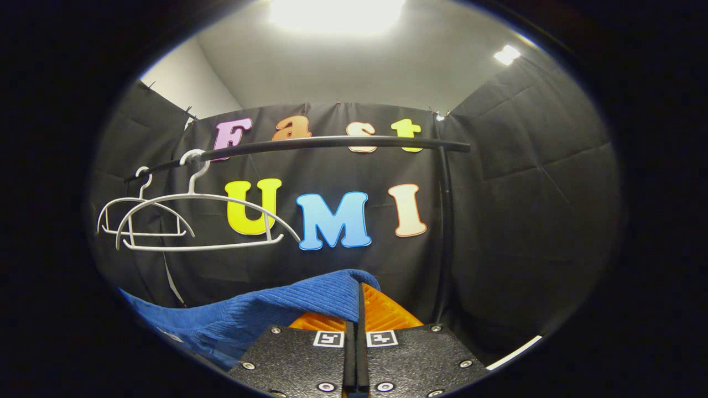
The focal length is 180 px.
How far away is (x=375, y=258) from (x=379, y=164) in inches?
21.94

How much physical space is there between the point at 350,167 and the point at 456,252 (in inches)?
29.21

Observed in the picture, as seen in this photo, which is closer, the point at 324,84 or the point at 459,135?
the point at 459,135

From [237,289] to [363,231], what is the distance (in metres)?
0.77

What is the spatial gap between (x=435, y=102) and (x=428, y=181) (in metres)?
2.35

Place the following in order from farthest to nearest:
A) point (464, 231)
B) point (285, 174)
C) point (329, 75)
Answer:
point (329, 75) > point (285, 174) > point (464, 231)

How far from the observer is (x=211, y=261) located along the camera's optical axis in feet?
2.20

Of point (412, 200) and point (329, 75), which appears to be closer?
point (412, 200)

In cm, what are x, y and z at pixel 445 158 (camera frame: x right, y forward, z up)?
(13.5, 23.4, 7.6)

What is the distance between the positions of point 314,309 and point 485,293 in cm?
80.5

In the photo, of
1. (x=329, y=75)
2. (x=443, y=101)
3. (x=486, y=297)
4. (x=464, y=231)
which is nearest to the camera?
(x=486, y=297)

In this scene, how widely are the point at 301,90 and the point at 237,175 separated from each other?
2.19 m

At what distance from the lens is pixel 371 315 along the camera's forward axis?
8.8 cm

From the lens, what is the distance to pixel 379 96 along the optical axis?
7.514ft

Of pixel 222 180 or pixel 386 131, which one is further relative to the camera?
pixel 386 131

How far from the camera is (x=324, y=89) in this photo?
2.13 m

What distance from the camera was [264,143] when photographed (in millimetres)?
221

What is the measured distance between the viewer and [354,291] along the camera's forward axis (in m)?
0.12

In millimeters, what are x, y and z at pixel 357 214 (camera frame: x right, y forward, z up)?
(11, 866, -64)

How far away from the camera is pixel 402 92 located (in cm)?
214.5

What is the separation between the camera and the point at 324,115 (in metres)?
0.95

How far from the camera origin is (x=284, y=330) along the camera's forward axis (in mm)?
63

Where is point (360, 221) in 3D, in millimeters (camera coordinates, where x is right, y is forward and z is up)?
(28, 861, -100)
